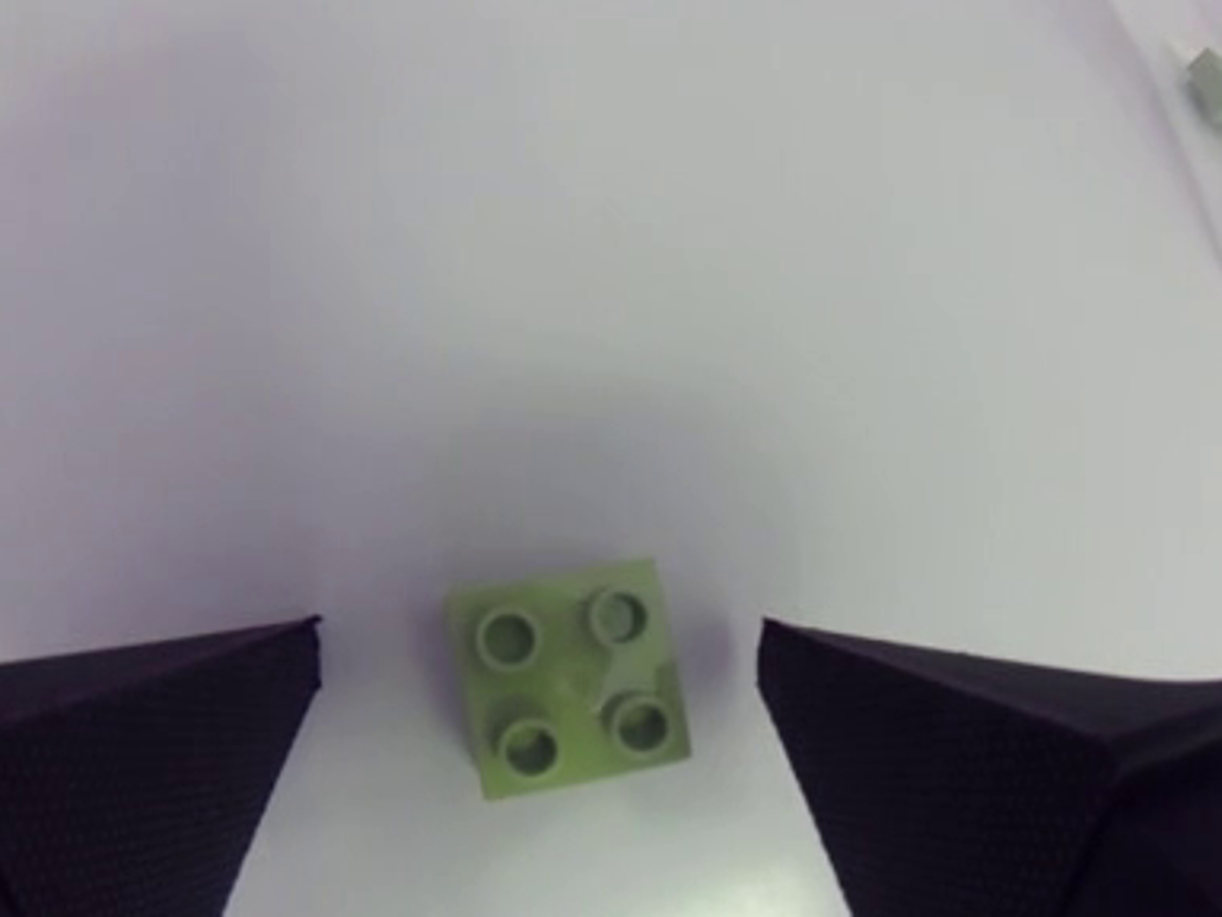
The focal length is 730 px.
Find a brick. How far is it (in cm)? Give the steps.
Position in the image: (574, 676)
Opposite edges: (464, 697), (677, 659)
Apparent span = √((677 − 464)² + (697 − 659)²) = 216 px
Real span ≈ 3.2 cm
Depth = focal length × real span / apparent span = 730 × 3.2 / 216 = 10.8 cm
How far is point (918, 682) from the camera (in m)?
0.06
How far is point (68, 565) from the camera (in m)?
0.11
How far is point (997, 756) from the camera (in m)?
0.05
